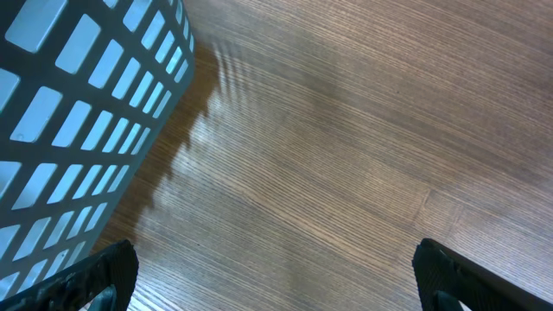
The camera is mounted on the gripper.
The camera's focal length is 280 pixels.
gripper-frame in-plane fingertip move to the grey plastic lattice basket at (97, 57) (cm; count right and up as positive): -9.0, 5.5
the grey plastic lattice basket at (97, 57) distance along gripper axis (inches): 3.0
